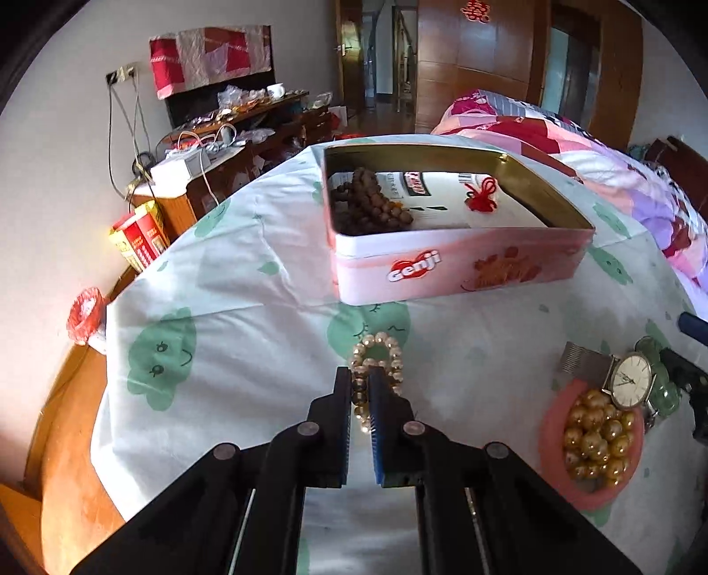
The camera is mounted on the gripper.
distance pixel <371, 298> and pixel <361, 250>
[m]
0.035
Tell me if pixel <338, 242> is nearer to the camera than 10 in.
yes
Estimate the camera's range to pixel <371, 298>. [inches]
6.1
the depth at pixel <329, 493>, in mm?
87
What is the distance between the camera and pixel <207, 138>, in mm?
932
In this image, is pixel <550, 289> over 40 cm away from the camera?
no
